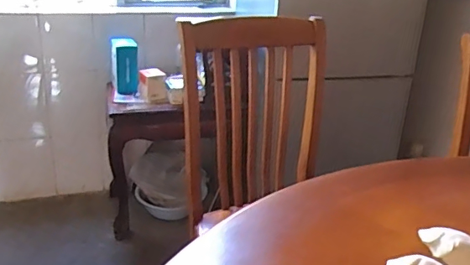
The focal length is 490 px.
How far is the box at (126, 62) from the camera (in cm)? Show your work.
Edge pixels: (124, 37), (125, 95)
True size ≈ 22.0 cm
Size in the image = √((125 − 124)² + (95 − 37)²) = 58 px
Depth = focal length × true size / size in the image = 490 × 22.0 / 58 = 185.9 cm
